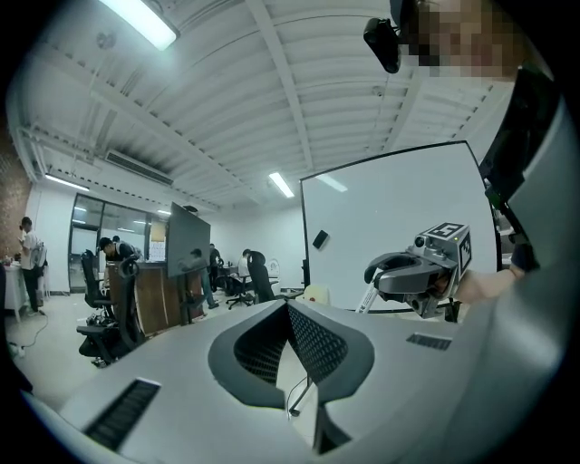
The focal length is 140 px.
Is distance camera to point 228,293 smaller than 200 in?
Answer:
Yep.
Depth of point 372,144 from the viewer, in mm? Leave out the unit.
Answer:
2094
